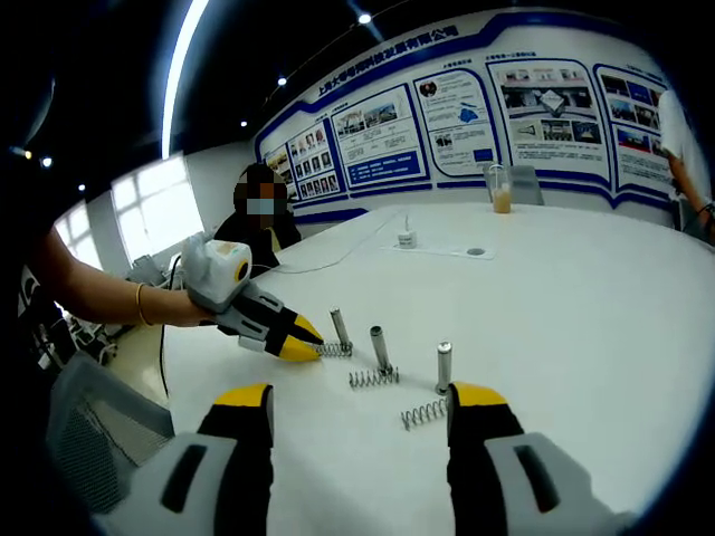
Q1. In this picture, how far from the camera is point (282, 409), in centimeters? Tell me briefly.
A1. Approximately 21.0 centimetres.

Q2. Which is at a greater distance from the camera, point (518, 195) or point (408, 152)? Tell me briefly.
A2. Looks like point (408, 152).

Q3. Quick one: point (362, 431) or point (324, 366), which is farther out from the camera? Tell me briefly.
A3. Point (324, 366) is further.

Q4. Which is closer to where the photo was taken from, point (296, 449) or point (435, 271)? Tell me briefly.
A4. Going with point (296, 449).

